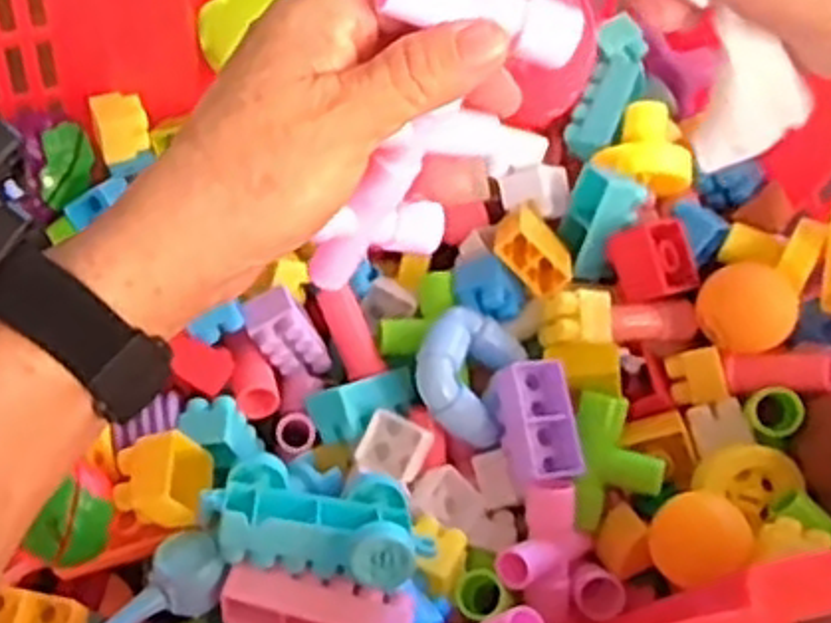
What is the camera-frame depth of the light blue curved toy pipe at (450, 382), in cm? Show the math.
Edges: (488, 316), (450, 435)
Physical size across the line of sight ~ 5.3 cm
Size in the image = sqrt((488 - 450)**2 + (435 - 316)**2) = 125 px
Focal length ~ 1110 px
Depth = focal length * physical size / size in the image = 1110 * 5.3 / 125 = 47.1 cm
